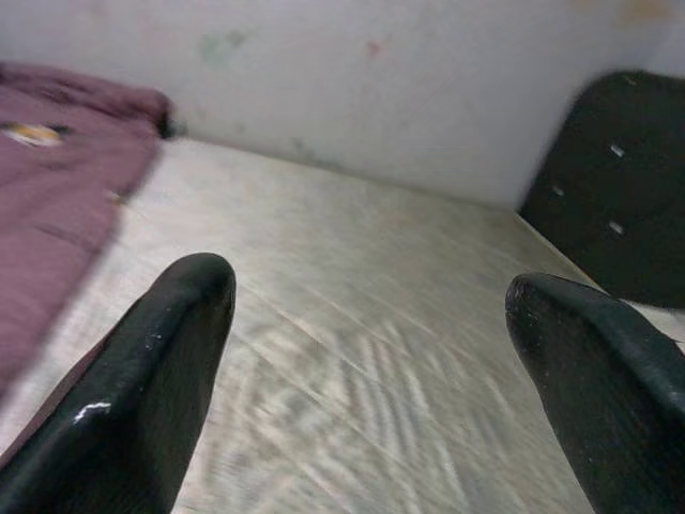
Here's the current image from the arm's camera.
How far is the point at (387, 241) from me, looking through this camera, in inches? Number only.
41.8
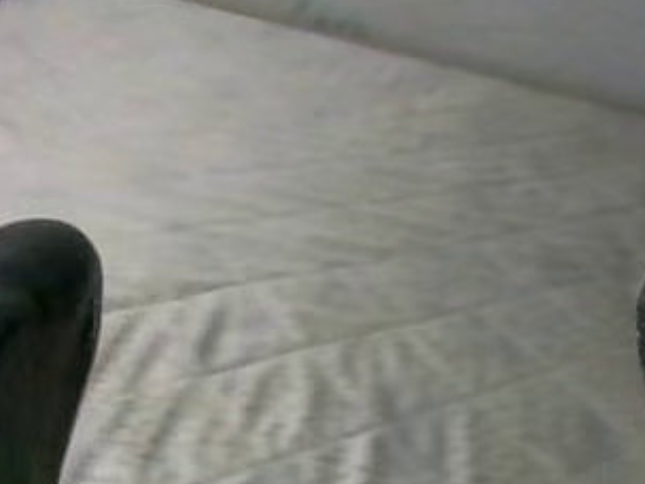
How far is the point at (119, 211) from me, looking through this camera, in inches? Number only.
31.9
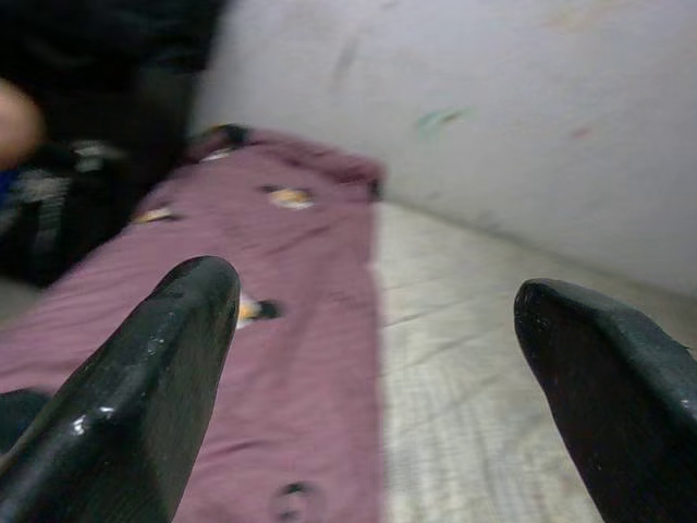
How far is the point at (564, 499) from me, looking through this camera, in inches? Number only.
22.4
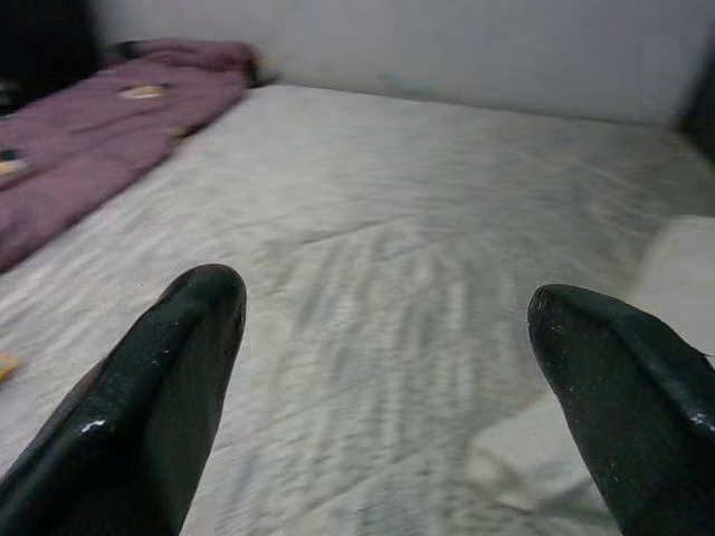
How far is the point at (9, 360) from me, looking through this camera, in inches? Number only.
20.8
